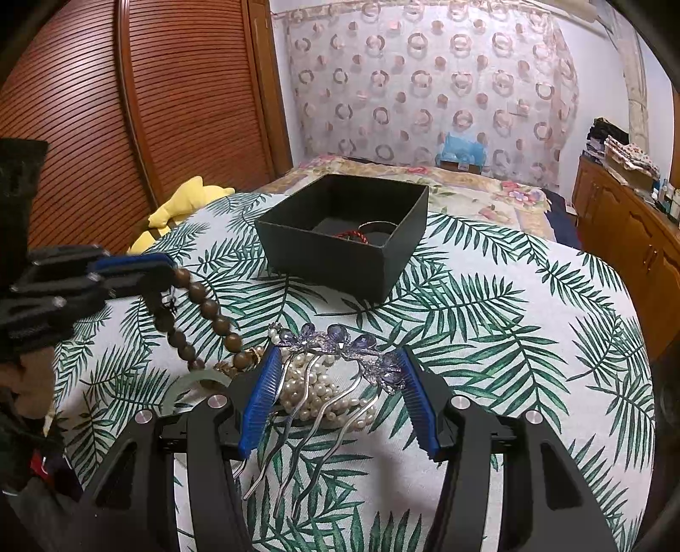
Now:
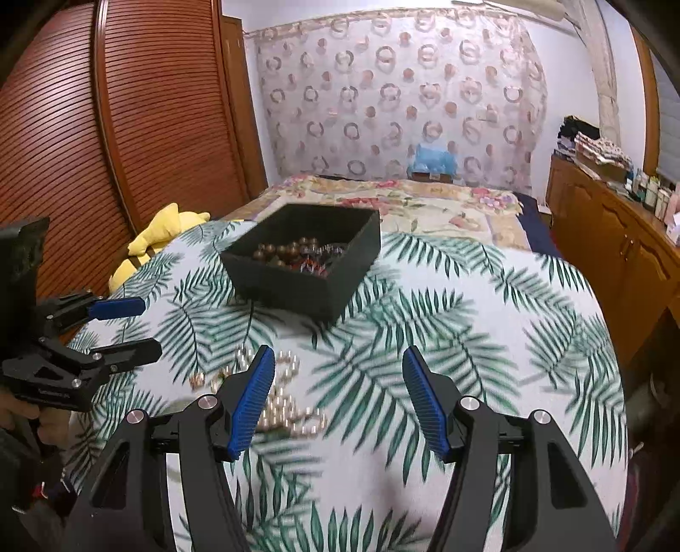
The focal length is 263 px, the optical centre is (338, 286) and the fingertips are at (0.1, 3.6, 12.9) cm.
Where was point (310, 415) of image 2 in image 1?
[356, 405]
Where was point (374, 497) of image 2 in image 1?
[424, 499]
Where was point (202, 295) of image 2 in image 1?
[229, 266]
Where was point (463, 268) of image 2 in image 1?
[510, 256]
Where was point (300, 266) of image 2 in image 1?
[348, 237]
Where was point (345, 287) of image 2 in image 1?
[396, 263]
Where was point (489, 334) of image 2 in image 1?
[539, 326]
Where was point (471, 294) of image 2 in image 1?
[520, 283]
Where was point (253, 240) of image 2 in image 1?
[292, 208]
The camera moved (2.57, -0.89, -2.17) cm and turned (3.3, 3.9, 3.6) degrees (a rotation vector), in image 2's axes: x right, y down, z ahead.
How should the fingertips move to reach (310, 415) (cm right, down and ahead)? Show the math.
In image 1: (356, 405)
Lens distortion: too large to triangulate
Depth by eye ≈ 17.0 cm
Right of the camera ≈ -2.0 cm
Down from the camera ≈ 9.2 cm
From the fingertips = (right, down, depth) - fingertips = (-2.0, 9.2, 17.0) - (0.1, 3.6, 12.9) = (-2.1, 5.6, 4.1) cm
Between the fingers? no
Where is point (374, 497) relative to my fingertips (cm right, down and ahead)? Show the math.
In image 1: (424, 499)
Lens distortion: too large to triangulate
Depth by eye ≈ 12.0 cm
Right of the camera ≈ 2.1 cm
Down from the camera ≈ 12.9 cm
From the fingertips = (right, down, depth) - fingertips = (2.1, 12.9, 12.0) - (0.1, 3.6, 12.9) = (2.0, 9.3, -0.9) cm
Between the fingers? no
